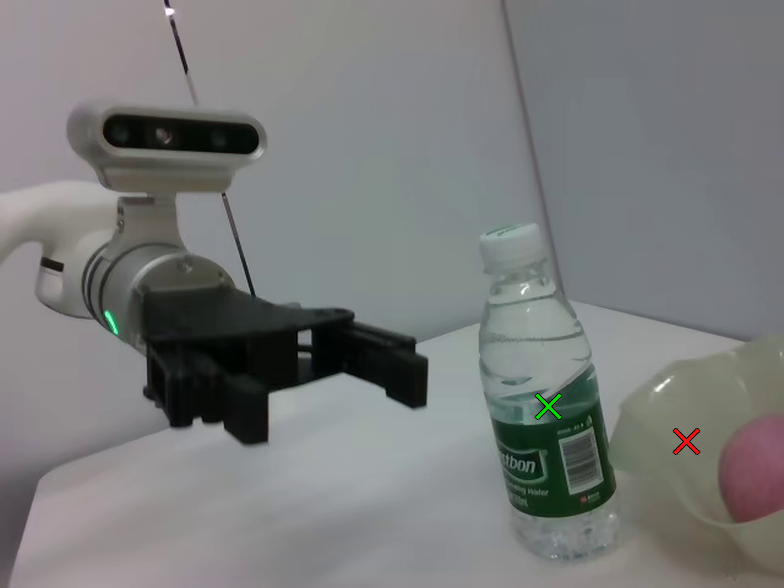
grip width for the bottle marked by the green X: 2in
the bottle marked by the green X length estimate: 7in
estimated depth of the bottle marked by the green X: 15in
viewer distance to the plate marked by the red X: 17in
